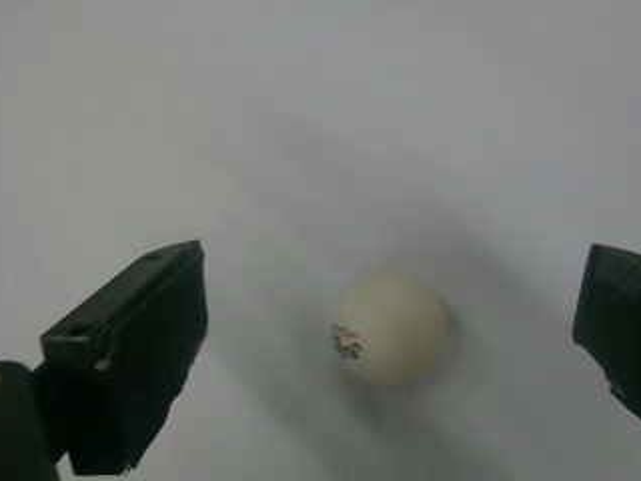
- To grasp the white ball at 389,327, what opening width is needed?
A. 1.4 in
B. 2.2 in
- A
